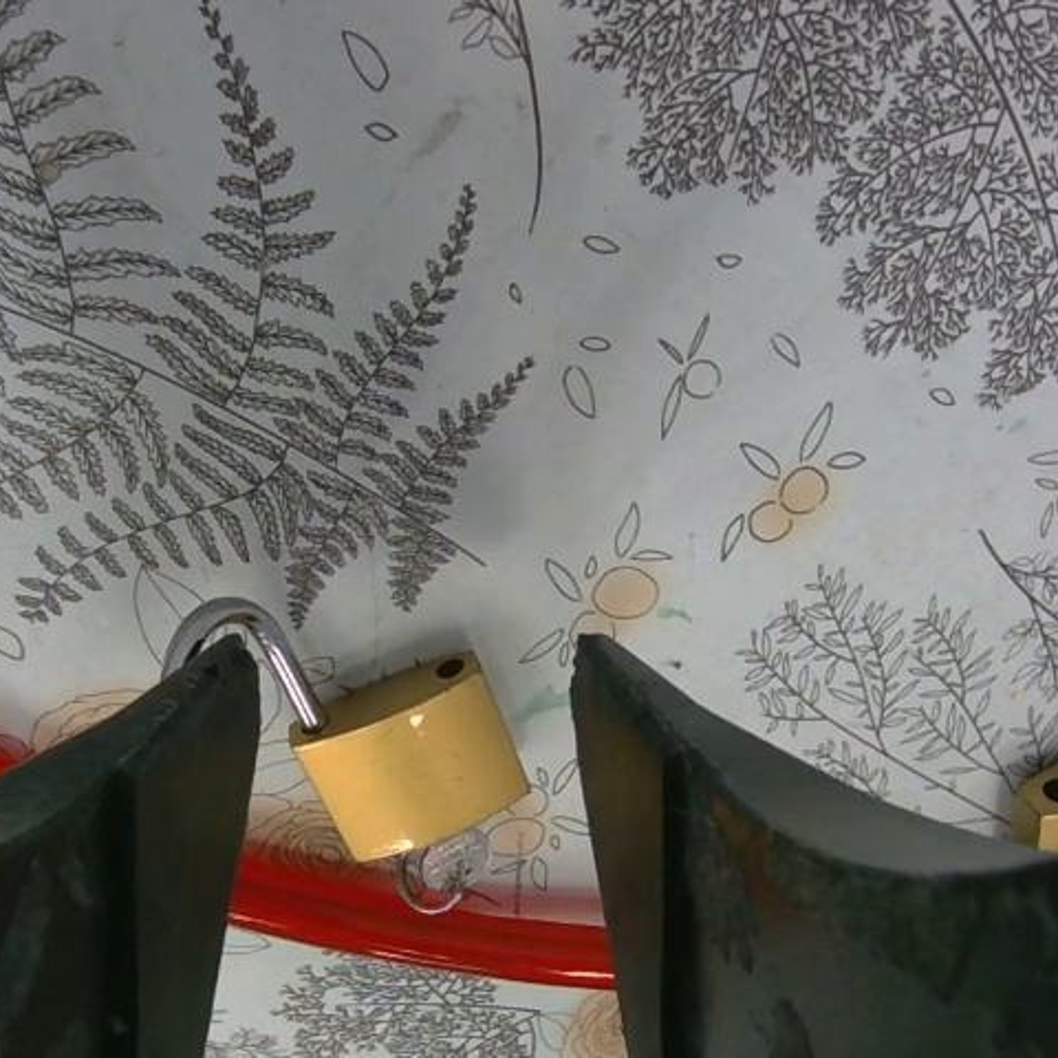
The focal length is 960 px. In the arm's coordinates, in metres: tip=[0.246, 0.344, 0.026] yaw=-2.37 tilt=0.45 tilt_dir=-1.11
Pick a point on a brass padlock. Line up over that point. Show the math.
Brass padlock: at (406, 763)
Spot straight below the gripper: (397, 590)
Error right in the image ≈ 0.000 m
Error up in the image ≈ -0.029 m
Image right, in the arm's axes = (cos(yaw), sin(yaw)) = (cos(-2.37), sin(-2.37)) = (-0.717, -0.697)
Image up, in the arm's axes = (-sin(yaw), cos(yaw)) = (0.697, -0.717)
Move = error right × image right + error up × image up = 0.000 × (-0.717, -0.697) + (-0.029) × (0.697, -0.717) = (-0.020, 0.021) m
Goal = tip + move = (0.246, 0.344) + (-0.020, 0.021) = (0.226, 0.365) m
Distance to move = √((-0.020)² + 0.021²) = 0.029 m
Lined up already (within 0.02 m)? 0.029 ≥ 0.02, so no
